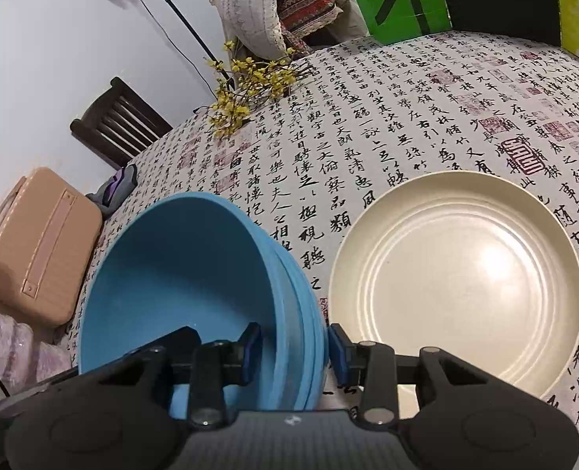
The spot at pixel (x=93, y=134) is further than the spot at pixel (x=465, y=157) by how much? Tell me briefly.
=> Around 52.3 cm, I think.
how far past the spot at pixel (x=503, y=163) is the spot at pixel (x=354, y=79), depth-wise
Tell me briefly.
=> Approximately 22.1 cm.
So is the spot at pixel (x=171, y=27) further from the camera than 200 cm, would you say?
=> No.
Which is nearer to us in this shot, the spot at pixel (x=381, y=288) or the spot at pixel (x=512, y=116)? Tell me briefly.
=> The spot at pixel (x=381, y=288), I think.
